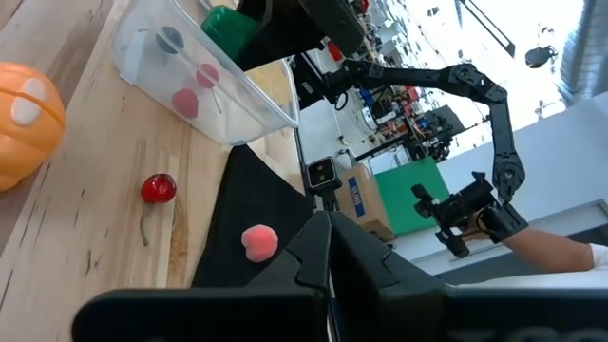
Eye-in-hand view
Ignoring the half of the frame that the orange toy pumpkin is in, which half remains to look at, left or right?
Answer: Right.
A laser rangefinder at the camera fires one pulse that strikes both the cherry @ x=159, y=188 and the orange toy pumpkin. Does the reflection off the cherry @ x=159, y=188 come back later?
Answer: Yes.
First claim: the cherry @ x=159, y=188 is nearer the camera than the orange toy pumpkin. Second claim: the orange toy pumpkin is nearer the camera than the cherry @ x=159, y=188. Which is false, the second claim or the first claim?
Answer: The first claim.
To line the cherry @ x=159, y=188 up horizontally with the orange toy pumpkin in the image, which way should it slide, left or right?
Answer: Left.
